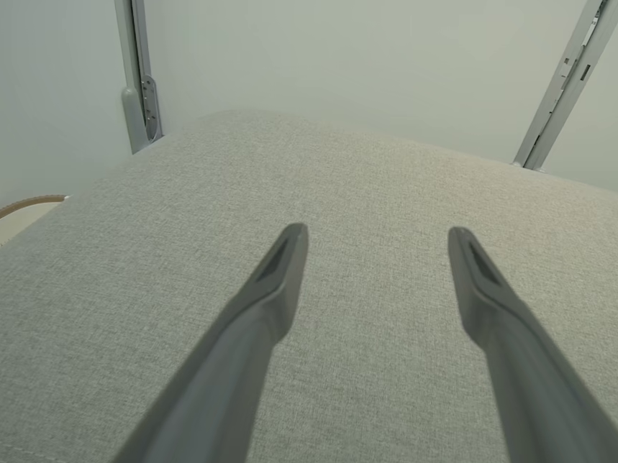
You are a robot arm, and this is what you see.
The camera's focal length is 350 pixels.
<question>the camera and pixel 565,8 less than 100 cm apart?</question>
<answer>yes</answer>
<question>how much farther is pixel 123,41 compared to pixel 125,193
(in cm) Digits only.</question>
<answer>43.9</answer>
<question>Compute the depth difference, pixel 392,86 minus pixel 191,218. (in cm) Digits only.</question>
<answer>49.0</answer>
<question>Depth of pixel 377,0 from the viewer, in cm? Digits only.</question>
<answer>71.9</answer>
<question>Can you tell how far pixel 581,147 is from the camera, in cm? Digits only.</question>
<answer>75.7</answer>
